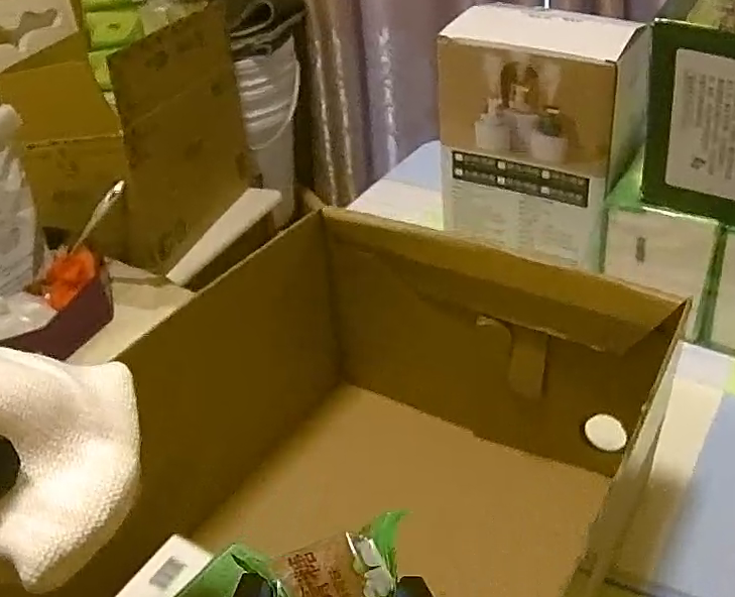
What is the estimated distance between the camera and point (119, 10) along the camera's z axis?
1330mm

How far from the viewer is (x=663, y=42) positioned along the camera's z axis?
42.1cm

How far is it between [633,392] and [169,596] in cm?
25.0

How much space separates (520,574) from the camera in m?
0.362

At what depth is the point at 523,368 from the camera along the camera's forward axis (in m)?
0.402

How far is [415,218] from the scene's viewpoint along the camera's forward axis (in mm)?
672

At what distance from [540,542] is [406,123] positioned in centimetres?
146.4

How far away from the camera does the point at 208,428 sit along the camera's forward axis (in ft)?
1.272

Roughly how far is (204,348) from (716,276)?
337 millimetres

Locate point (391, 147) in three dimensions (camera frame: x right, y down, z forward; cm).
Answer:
(5.9, -36.0, 177.9)

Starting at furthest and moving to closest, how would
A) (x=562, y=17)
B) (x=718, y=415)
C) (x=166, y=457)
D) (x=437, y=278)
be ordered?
(x=562, y=17) → (x=718, y=415) → (x=437, y=278) → (x=166, y=457)

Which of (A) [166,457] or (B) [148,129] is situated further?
(B) [148,129]

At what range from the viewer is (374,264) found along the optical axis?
1.403 ft

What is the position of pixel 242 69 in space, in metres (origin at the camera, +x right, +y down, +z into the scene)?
(-0.246, -0.471, 1.474)

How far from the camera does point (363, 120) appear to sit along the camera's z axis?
175.5 cm

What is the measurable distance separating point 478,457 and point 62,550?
28.4 cm

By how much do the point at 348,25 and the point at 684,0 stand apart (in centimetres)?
125.7

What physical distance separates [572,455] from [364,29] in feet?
4.641

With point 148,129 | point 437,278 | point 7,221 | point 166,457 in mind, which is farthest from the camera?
point 148,129

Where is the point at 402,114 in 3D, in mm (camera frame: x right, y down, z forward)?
(84, -431, 1730)

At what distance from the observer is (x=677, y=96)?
1.423 feet

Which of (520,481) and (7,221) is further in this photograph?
(7,221)

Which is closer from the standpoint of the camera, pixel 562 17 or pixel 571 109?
pixel 571 109
